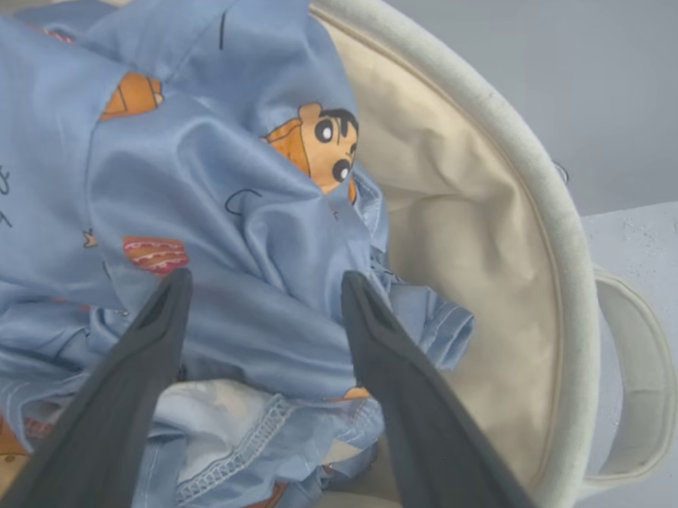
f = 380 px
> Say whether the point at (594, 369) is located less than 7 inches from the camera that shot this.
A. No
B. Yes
B. Yes
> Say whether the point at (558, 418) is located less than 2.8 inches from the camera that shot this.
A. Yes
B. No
B. No
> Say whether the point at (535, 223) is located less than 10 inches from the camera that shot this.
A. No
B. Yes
B. Yes
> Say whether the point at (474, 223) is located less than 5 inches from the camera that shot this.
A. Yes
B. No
B. No
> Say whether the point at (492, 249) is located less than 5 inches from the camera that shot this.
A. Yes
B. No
B. No
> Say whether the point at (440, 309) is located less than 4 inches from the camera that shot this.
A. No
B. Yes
A. No
